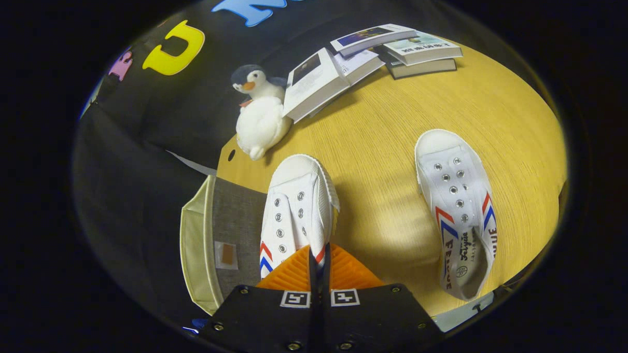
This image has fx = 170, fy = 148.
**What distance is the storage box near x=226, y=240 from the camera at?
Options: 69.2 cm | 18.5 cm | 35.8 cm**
18.5 cm

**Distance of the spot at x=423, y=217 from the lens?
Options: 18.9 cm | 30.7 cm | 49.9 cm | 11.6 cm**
18.9 cm

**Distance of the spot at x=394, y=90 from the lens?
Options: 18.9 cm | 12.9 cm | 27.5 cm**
27.5 cm

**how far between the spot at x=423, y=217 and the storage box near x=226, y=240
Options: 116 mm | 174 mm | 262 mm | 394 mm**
262 mm

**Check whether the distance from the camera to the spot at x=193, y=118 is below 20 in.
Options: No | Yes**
No

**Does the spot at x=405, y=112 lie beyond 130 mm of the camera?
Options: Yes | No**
Yes

